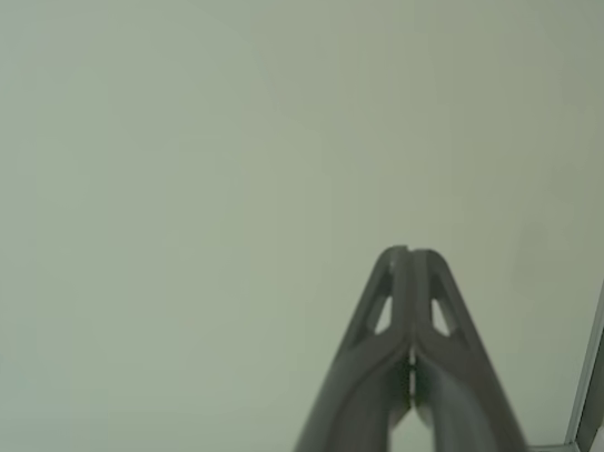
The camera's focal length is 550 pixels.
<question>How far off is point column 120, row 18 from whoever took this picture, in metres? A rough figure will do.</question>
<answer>0.71 metres.</answer>
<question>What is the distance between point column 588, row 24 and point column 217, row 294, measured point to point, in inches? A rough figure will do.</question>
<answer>26 inches.</answer>
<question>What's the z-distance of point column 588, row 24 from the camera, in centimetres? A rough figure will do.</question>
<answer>64 centimetres.</answer>
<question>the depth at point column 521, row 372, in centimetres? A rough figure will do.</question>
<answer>93 centimetres.</answer>
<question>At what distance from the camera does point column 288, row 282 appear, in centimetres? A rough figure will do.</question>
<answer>88 centimetres.</answer>
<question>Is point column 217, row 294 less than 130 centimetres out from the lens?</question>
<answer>Yep.</answer>
